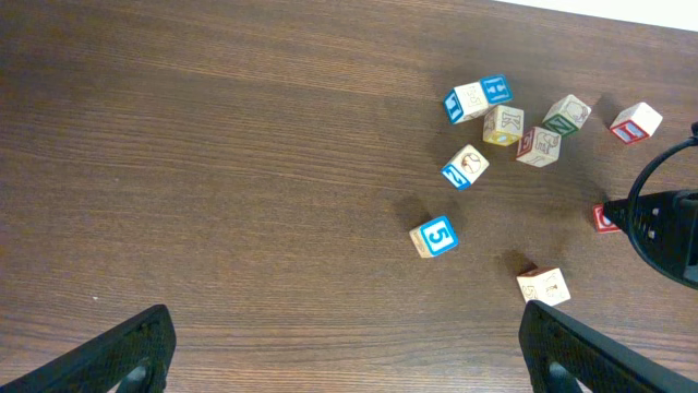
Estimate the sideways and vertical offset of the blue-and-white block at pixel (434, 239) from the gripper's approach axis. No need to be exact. 8cm to the right, then 11cm down.
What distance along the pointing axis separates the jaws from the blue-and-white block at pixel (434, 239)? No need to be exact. About 21cm.
